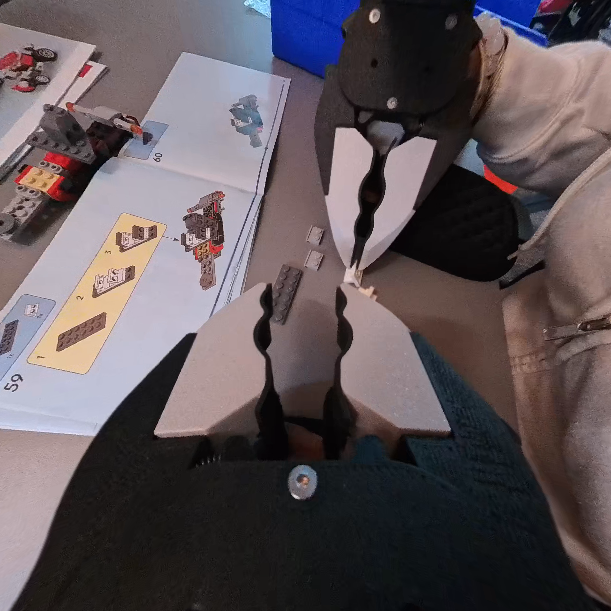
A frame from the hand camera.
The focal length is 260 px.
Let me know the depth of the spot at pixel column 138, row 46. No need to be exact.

29 centimeters.

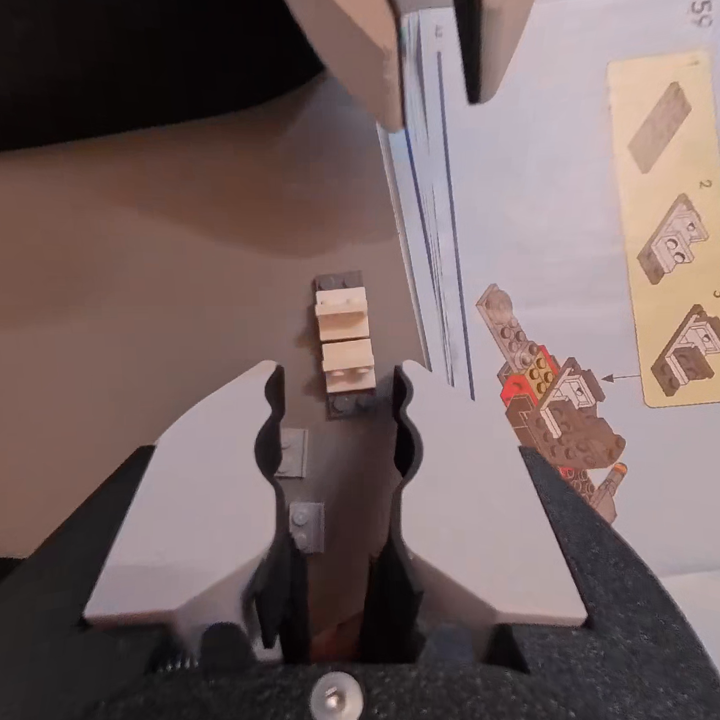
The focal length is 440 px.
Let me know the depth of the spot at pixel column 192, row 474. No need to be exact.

8 centimeters.

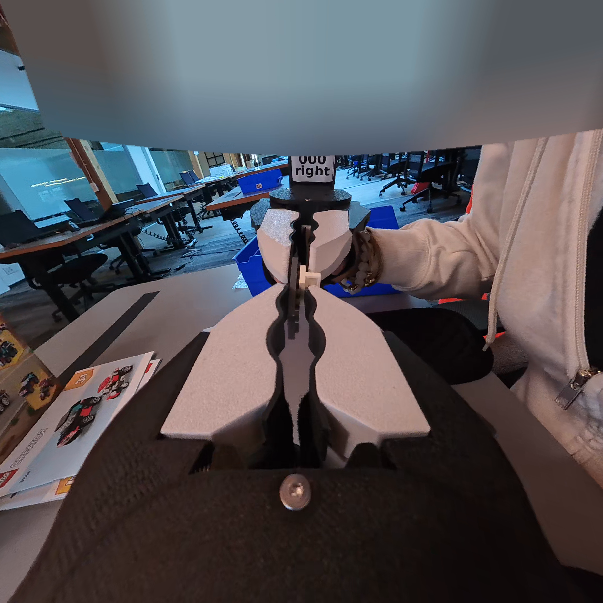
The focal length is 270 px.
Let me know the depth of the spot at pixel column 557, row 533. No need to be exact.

16 centimeters.

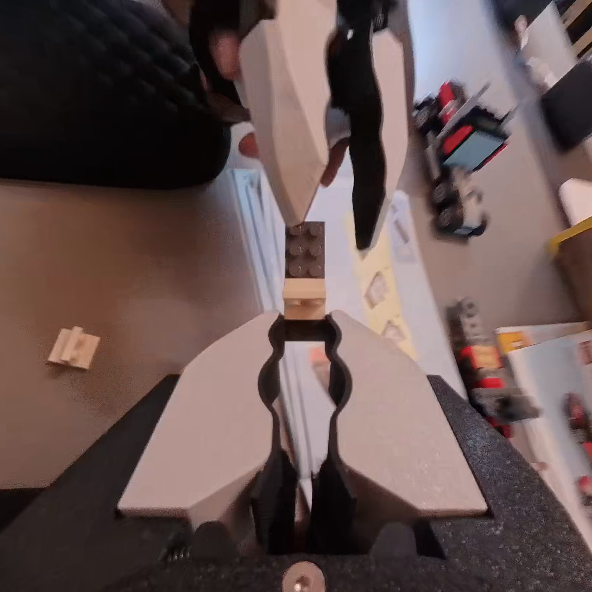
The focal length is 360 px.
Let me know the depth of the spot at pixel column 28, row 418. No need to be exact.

15 centimeters.

